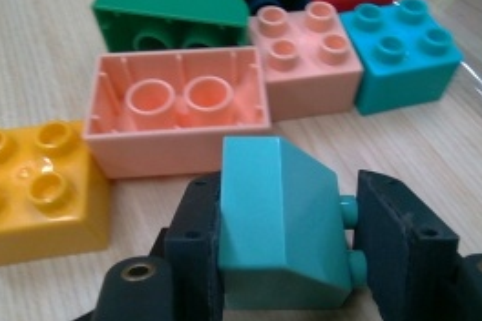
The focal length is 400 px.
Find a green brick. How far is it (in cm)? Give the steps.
Location: (170, 13)
Edge pixels: (93, 12), (247, 5)
Apparent size = √((247 - 93)² + (12 - 5)²) = 154 px
Actual size ≈ 4.7 cm
Depth = focal length × actual size / apparent size = 400 × 4.7 / 154 = 12.2 cm
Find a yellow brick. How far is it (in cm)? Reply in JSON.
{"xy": [28, 192], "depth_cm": 9.4}
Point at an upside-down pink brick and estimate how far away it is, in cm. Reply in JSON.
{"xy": [176, 110], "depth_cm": 11.2}
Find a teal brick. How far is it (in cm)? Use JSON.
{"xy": [280, 221], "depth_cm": 7.4}
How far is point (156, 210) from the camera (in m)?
0.117
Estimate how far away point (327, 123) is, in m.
0.135
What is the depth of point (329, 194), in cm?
9.1
